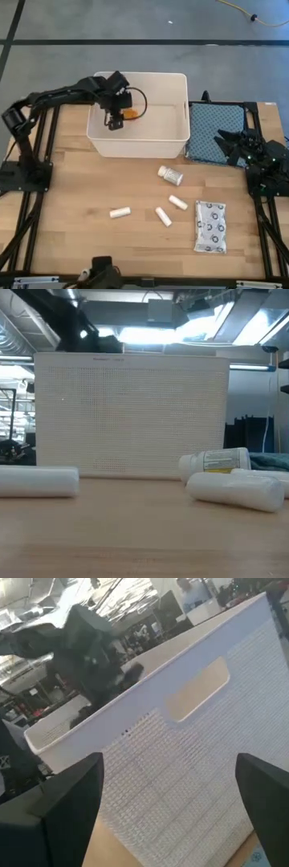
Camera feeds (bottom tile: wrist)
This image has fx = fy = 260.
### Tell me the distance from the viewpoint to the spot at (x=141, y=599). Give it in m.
3.850

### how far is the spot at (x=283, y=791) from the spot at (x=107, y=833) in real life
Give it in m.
0.429

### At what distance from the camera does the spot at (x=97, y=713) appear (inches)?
7.7

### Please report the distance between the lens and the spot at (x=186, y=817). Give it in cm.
24.5

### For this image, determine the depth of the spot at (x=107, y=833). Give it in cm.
45.4

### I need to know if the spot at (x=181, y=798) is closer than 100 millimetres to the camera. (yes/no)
no

